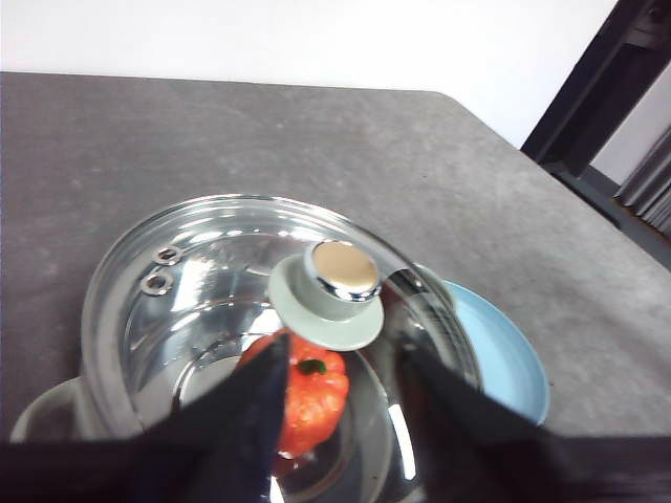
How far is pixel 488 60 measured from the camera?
115.3 centimetres

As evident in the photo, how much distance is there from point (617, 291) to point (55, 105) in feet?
2.728

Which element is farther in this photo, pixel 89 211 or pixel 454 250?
pixel 454 250

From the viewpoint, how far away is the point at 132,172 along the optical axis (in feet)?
1.786

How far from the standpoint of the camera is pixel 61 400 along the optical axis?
9.24 inches

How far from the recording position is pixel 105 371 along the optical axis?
23.3 cm

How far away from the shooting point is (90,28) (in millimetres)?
614

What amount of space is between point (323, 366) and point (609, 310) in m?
0.563

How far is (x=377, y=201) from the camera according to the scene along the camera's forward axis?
2.274 feet

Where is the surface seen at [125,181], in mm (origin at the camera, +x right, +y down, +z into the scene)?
(-241, -78, 528)

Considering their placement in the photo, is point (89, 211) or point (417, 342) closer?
point (417, 342)

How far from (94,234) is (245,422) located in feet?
1.421

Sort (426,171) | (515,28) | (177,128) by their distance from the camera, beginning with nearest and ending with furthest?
(177,128)
(426,171)
(515,28)

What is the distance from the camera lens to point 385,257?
37.4 cm

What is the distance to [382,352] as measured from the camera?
38.5cm

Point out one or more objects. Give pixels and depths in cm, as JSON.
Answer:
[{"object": "lid", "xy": [282, 314], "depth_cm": 25.2}, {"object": "orange-red pumpkin", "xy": [314, 392], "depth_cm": 29.9}]

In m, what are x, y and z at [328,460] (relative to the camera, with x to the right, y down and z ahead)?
(-0.011, 0.154, 0.353)

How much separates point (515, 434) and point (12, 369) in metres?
0.383
